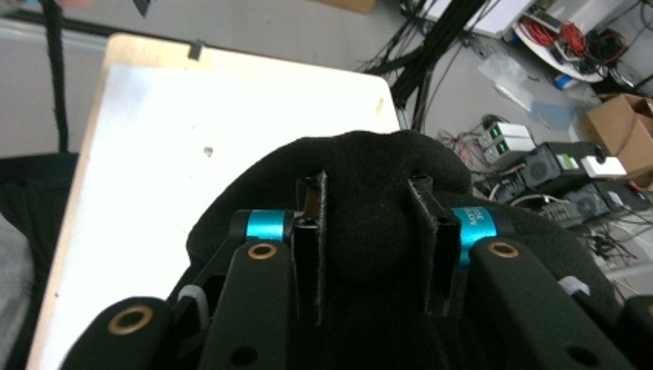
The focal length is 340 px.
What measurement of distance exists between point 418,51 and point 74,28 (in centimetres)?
139.7

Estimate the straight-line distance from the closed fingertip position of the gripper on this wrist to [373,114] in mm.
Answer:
667

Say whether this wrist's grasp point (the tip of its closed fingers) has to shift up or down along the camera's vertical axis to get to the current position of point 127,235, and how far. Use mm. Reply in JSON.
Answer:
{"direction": "down", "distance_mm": 64}

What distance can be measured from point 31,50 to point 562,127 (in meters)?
2.90

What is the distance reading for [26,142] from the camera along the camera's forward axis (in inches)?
42.69

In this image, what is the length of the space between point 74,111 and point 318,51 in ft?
3.69

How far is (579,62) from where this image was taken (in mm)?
2425

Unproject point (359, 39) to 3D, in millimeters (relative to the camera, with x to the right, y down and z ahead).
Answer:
(194, -844, 1944)

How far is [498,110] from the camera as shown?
2.11 meters

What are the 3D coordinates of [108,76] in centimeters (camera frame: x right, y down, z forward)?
(-37.3, -18.5, 57.0)

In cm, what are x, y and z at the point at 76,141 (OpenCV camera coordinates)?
(-85.4, -14.8, 113.4)

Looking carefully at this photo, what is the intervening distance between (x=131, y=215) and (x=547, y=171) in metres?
1.58

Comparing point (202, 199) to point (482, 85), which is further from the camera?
point (482, 85)

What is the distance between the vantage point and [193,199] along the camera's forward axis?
516mm

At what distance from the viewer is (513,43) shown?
2581 millimetres

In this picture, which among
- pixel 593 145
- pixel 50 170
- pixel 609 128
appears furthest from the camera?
pixel 609 128

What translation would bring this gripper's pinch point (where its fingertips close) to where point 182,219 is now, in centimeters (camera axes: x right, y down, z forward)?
(-22.2, 4.6, 38.3)

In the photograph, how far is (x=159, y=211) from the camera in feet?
1.61

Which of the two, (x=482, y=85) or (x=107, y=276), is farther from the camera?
(x=482, y=85)

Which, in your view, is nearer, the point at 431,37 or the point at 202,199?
the point at 202,199

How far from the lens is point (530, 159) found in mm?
1529

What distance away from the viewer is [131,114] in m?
0.55

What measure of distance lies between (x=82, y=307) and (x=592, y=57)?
3239 millimetres

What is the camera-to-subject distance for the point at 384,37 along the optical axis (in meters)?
2.03

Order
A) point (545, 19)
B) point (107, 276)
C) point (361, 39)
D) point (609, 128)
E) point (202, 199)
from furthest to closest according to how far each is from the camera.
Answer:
1. point (545, 19)
2. point (609, 128)
3. point (361, 39)
4. point (202, 199)
5. point (107, 276)

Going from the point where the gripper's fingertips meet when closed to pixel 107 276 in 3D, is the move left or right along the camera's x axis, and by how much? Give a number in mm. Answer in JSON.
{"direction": "left", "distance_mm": 292}

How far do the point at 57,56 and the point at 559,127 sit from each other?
265.6 cm
